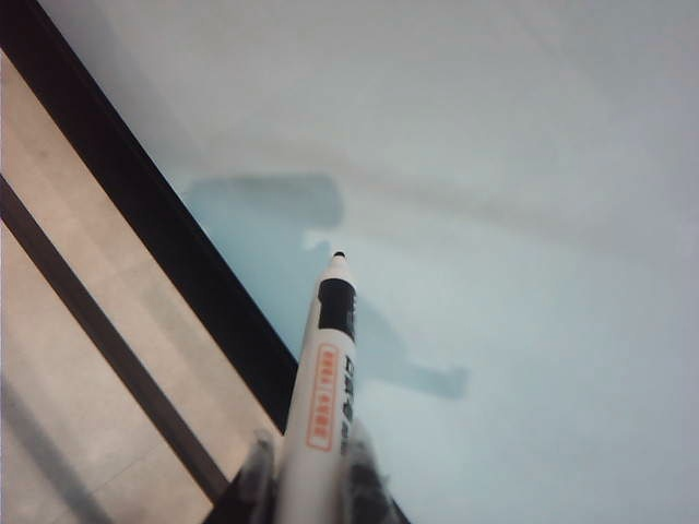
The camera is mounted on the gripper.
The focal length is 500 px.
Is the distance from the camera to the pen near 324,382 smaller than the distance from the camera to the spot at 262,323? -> yes
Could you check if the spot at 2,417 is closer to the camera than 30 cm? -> no
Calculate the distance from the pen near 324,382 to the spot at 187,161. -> 22.7 cm
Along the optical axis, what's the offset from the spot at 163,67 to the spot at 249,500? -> -19.6 cm
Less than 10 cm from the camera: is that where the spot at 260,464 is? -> yes
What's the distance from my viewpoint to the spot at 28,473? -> 74.7 cm
